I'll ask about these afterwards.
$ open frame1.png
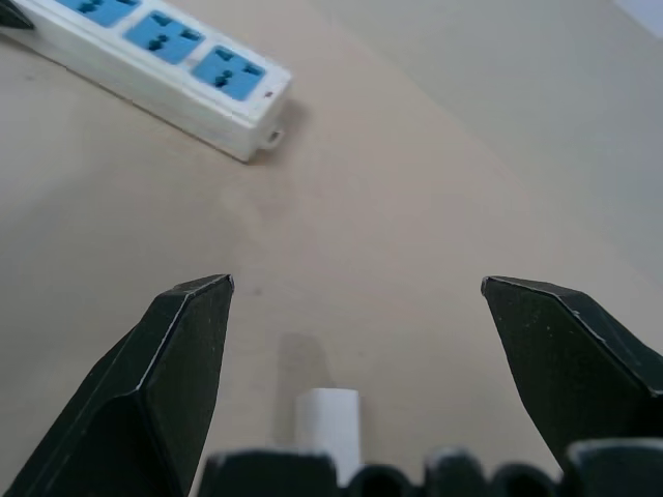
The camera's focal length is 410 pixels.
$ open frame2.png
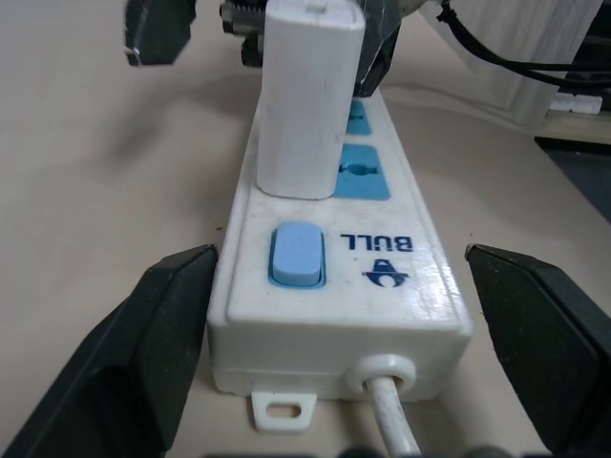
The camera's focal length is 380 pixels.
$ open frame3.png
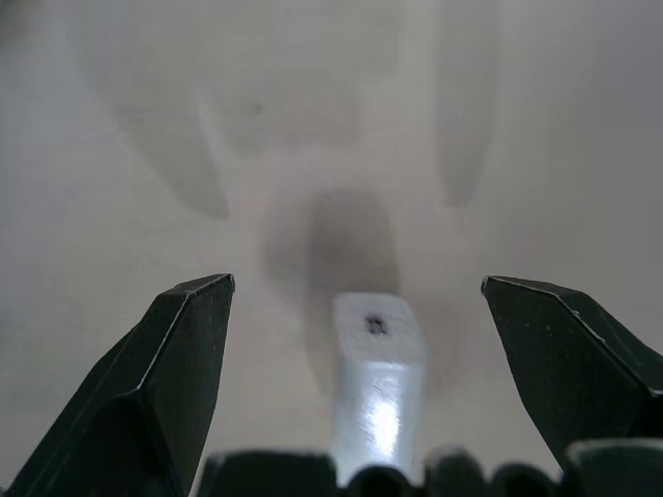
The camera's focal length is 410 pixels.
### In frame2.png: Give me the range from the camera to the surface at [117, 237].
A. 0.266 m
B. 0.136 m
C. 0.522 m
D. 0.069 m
B

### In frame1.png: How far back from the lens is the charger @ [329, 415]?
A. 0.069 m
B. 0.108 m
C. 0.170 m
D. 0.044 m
C

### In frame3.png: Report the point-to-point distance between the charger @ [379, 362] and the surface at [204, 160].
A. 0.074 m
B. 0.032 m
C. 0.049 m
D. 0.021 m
A

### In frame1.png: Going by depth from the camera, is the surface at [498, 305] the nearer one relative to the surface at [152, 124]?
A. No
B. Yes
B

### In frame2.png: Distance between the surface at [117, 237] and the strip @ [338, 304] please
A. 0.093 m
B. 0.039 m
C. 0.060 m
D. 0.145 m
A

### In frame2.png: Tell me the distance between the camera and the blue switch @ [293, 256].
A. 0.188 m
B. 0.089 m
B

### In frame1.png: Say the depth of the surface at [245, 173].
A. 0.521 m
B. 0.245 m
B

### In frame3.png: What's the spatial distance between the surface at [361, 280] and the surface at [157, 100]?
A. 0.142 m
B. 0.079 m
B

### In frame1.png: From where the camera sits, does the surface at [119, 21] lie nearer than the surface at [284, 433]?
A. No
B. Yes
A

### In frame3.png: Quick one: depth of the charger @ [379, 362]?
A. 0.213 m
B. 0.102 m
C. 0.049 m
B

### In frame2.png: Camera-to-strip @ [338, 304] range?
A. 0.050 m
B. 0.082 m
B

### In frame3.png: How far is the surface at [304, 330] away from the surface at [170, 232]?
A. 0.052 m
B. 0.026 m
A

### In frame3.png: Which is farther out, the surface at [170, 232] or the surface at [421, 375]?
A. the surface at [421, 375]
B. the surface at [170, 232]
B

